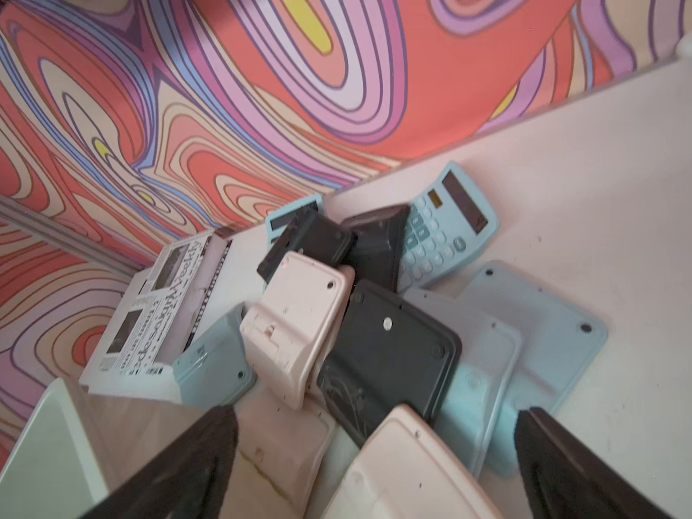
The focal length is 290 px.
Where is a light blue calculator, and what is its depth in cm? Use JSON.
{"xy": [454, 220], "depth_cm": 33.9}
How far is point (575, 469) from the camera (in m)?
0.069
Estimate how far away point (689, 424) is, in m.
0.199
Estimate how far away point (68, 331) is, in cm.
65.4
